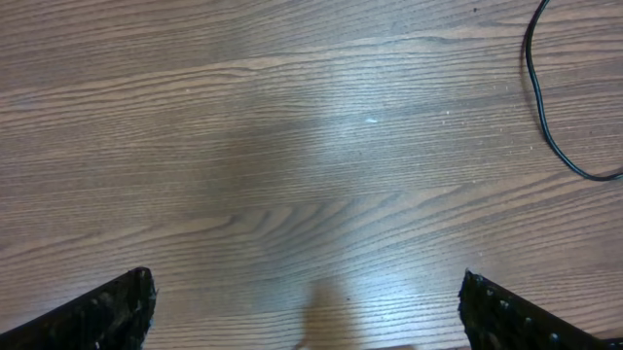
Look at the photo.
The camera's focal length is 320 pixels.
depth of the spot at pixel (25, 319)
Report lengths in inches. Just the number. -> 14.7
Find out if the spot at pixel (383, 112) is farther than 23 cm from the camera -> Yep
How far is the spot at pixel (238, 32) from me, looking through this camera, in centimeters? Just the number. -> 32.2
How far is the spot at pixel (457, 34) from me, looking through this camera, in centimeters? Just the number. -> 32.0
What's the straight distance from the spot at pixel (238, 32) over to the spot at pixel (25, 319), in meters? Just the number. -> 0.418
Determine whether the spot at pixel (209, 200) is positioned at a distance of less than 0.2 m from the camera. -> Nope
